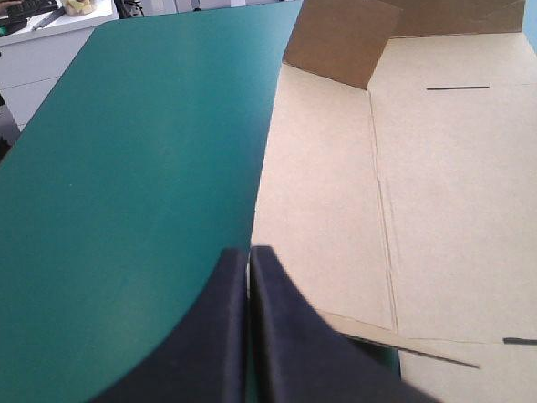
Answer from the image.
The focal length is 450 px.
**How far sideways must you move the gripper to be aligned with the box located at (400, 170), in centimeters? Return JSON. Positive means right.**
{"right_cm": 13.8}

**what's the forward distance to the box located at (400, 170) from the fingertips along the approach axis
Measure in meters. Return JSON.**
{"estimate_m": 0.260}

